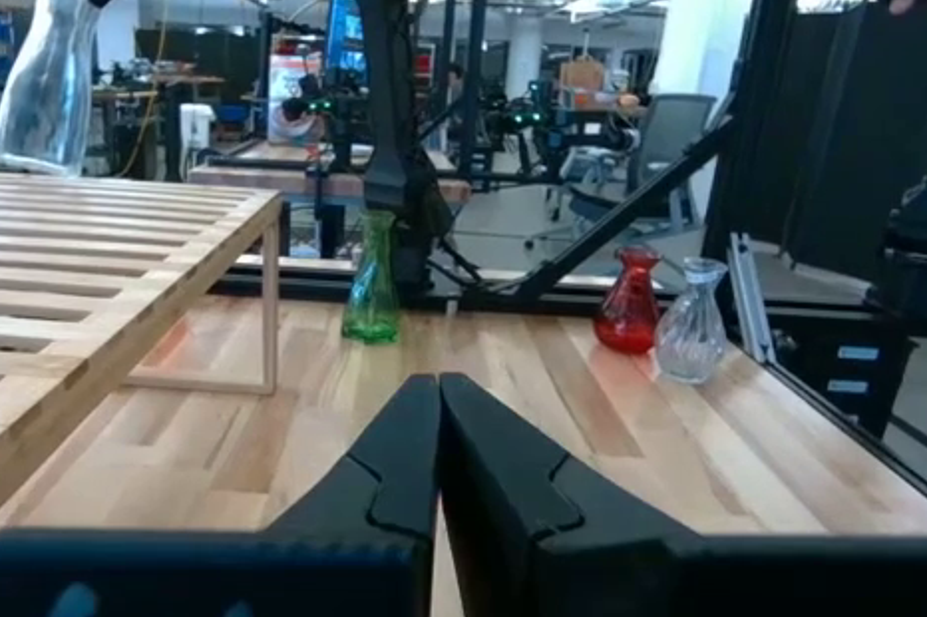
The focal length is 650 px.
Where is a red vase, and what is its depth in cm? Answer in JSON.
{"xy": [625, 323], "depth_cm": 66.5}
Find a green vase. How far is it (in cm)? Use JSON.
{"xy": [369, 325], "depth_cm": 66.1}
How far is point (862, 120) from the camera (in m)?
3.385
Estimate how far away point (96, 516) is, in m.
0.378
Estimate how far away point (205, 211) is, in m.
0.408
